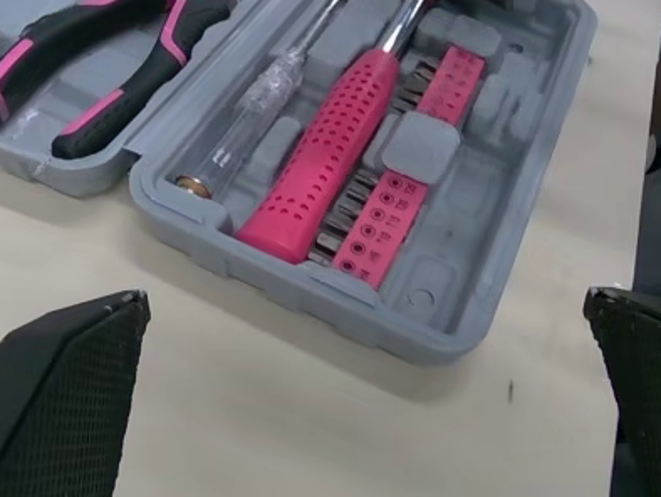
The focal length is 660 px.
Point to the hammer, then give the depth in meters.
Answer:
[346, 130], 0.227 meters

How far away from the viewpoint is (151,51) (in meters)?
0.243

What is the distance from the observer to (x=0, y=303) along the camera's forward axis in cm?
19.6

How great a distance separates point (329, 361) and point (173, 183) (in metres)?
0.075

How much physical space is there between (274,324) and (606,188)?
145 mm

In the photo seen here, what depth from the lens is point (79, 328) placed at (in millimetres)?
76

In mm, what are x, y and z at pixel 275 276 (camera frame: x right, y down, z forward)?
(-16, 8, 191)

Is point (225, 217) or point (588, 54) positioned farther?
point (588, 54)

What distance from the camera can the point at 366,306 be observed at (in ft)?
0.616

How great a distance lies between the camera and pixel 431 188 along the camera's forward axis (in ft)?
0.743

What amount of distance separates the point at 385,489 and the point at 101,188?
0.428 feet

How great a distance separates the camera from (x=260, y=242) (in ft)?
0.651

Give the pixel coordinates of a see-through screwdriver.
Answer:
(262, 104)

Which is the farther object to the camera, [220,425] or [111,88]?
[111,88]

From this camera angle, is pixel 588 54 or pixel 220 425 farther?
pixel 588 54

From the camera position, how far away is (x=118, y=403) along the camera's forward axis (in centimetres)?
8.7

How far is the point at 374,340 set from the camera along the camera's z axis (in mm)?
194

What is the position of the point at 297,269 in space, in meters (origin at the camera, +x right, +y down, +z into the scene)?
(-0.010, 0.006, 0.192)

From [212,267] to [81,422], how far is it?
5.25 inches
